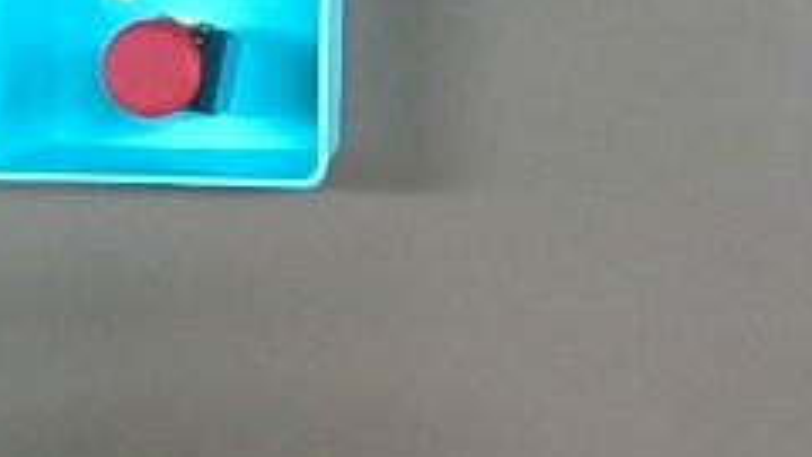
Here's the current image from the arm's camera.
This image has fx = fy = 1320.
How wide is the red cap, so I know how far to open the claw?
About 1.5 inches across.
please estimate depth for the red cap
That's 20.0 inches.
